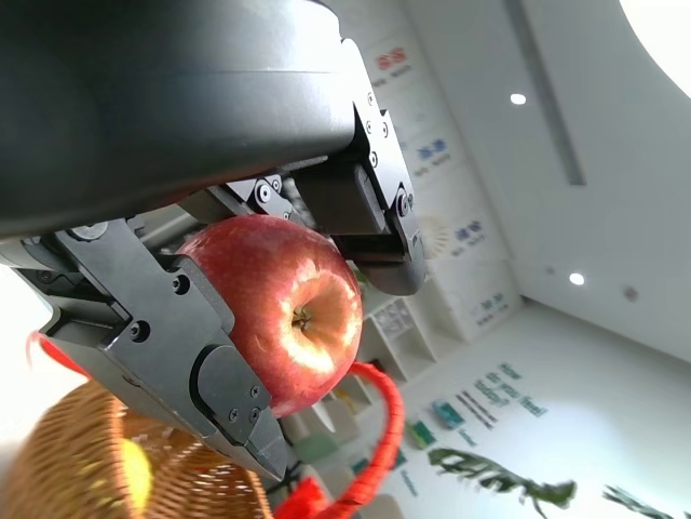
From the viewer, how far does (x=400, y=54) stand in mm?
3683

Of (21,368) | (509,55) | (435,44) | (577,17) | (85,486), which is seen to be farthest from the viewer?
(435,44)

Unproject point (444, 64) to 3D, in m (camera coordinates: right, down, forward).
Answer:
(0.756, -1.590, 3.468)

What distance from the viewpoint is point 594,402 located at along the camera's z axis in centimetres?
290.0

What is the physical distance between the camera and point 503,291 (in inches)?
164.81

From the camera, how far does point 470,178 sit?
3943 mm

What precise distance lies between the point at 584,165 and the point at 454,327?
2024 millimetres

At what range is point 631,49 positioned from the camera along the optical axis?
6.812 ft

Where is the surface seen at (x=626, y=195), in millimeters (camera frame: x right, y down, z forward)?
(1636, -383, 2520)

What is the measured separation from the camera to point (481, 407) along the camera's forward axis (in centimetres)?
341.0

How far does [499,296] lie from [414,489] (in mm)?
1976

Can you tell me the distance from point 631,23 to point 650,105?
1.331 ft

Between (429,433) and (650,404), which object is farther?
(429,433)

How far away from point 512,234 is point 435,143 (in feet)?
3.510

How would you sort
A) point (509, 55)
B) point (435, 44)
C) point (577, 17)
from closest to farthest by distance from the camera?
point (577, 17)
point (509, 55)
point (435, 44)

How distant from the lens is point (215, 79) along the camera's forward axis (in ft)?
0.208

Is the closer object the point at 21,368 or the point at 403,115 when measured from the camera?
the point at 21,368

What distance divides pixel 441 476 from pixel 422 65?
3.321m

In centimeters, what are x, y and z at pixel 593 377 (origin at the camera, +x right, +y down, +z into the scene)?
(174.9, 85.6, 307.0)

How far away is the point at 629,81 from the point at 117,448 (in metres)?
2.676

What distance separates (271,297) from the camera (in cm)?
12.1

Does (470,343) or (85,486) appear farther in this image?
(470,343)

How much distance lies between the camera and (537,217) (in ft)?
11.161
